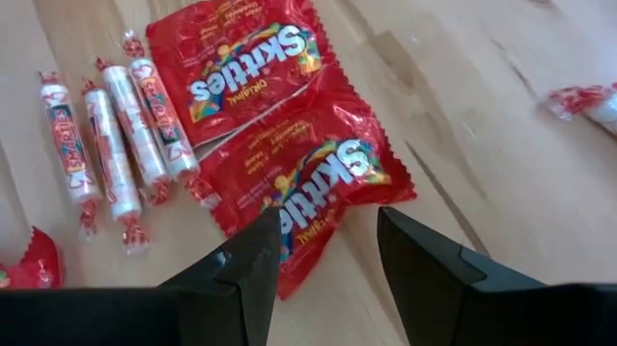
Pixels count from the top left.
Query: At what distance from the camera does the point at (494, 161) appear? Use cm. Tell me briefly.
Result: Roughly 12.8 cm from the viewpoint.
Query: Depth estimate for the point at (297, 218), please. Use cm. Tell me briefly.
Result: Roughly 12.3 cm from the viewpoint.
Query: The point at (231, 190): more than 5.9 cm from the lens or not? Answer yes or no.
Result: yes
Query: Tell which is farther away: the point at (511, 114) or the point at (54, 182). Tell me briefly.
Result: The more distant is the point at (54, 182).
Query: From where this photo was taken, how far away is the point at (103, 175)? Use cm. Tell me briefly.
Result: Roughly 14.1 cm from the viewpoint.
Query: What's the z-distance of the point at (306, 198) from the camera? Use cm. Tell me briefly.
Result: 12.2 cm or so.
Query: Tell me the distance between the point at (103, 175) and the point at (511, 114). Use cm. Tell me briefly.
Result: That's roughly 18.0 cm.
